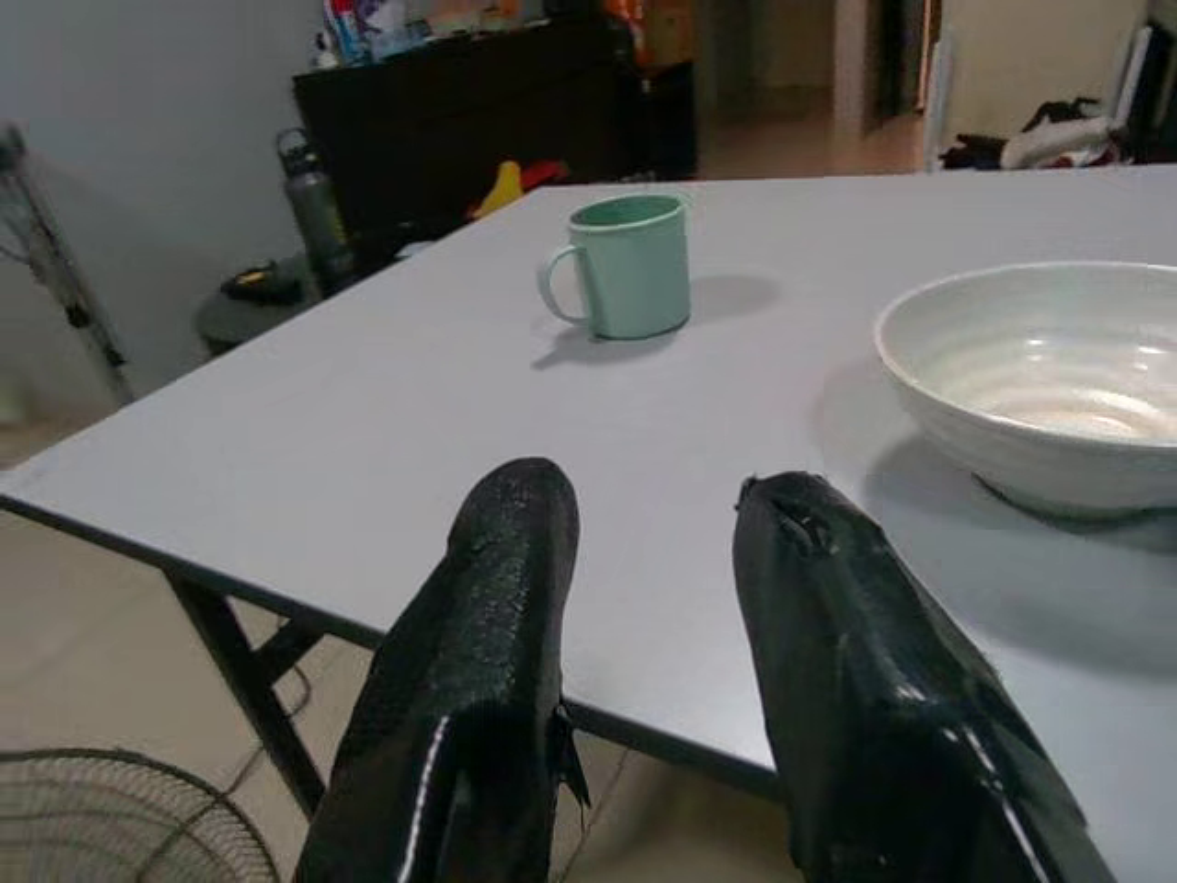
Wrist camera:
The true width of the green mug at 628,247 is 9.8 centimetres.
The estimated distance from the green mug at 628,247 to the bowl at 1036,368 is 23.5 centimetres.
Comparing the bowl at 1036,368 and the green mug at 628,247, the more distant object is the green mug.
